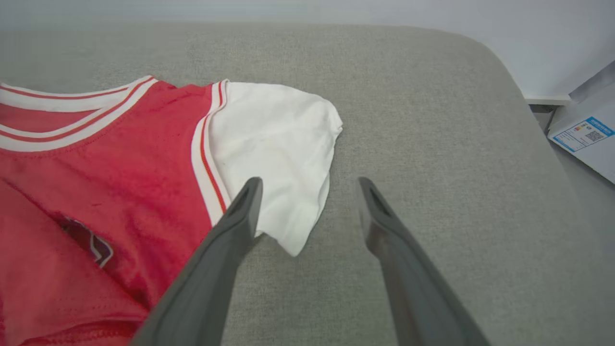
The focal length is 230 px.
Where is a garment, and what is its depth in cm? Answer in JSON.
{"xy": [127, 171], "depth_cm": 17.7}
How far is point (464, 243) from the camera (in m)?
0.183
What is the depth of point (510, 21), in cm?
44.9
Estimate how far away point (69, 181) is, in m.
0.169
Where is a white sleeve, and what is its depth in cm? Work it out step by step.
Location: (276, 125)
Endpoints: (212, 154), (328, 179)
Size in pixels = √((328 − 212)² + (179 − 154)²) = 119 px
Actual size ≈ 9.5 cm
Distance from the camera = focal length × actual size / size in pixels = 230 × 9.5 / 119 = 18.4 cm
